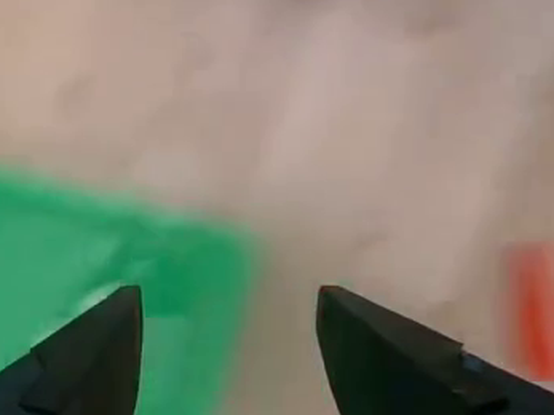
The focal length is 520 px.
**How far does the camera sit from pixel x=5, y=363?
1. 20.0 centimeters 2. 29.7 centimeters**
1.

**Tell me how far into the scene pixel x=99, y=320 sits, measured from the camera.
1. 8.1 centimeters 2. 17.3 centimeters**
1.

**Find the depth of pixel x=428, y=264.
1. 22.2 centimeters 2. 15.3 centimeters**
1.

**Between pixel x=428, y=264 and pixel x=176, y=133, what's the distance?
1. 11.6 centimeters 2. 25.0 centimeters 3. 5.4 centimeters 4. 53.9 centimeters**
1.

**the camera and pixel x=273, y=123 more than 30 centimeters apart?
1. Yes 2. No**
2.

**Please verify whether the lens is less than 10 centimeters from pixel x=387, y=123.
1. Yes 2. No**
2.

